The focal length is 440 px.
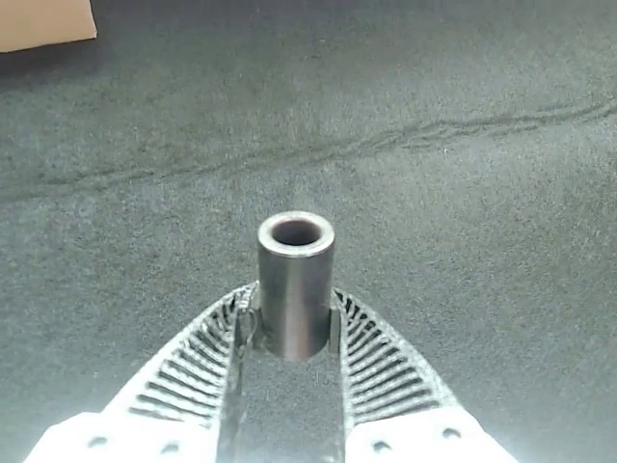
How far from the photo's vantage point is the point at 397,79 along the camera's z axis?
0.986ft

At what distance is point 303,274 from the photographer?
0.10 m

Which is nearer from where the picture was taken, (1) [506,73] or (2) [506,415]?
(2) [506,415]

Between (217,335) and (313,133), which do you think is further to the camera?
(313,133)

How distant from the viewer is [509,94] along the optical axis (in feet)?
1.01

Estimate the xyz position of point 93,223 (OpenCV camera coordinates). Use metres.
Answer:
(-0.109, -0.001, 0.227)

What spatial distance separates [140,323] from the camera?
0.684ft

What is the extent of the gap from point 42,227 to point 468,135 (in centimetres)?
25.4

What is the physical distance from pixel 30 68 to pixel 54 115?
0.04 m

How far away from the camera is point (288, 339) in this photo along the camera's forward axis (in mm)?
113

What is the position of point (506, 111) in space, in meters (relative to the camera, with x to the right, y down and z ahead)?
(0.138, -0.077, 0.299)

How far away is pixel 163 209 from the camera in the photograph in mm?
236

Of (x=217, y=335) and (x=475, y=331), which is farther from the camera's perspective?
(x=475, y=331)

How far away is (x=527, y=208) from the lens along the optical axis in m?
0.26

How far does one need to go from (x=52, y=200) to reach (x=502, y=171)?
0.26 m

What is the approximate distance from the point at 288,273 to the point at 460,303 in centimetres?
16.0

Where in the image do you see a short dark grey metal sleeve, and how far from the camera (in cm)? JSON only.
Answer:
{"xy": [296, 280], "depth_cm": 10.2}

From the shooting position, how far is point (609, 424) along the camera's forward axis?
21.3 centimetres
